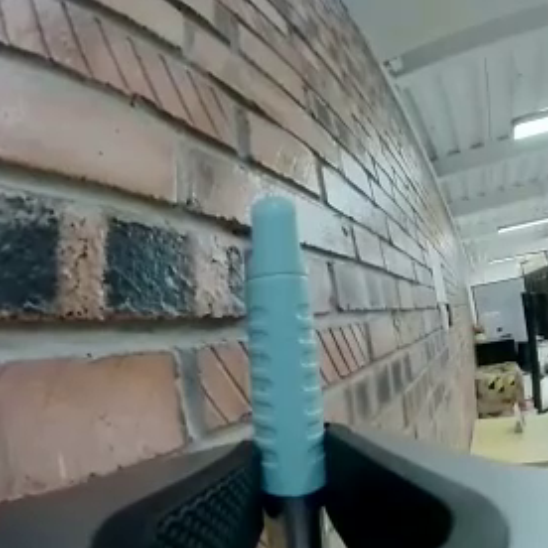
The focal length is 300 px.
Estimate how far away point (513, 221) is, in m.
4.097
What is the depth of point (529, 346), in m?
2.514
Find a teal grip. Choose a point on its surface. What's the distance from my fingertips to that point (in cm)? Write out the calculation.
Where the fingertips would meet: at (312, 415), depth ≈ 11.0 cm
Teal grip: at (280, 352), depth ≈ 8.9 cm
Ahead = object depth − fingertip depth = 8.9 − 11.0 = -2.1 cm
Right of the fingertips ≈ -1.1 cm
Down from the fingertips ≈ -3.1 cm
Straight-line distance = √(ahead² + right² + down²) = √((-2.1)² + (-1.1)² + (-3.1)²) = 3.9 cm
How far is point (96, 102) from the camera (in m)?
0.122
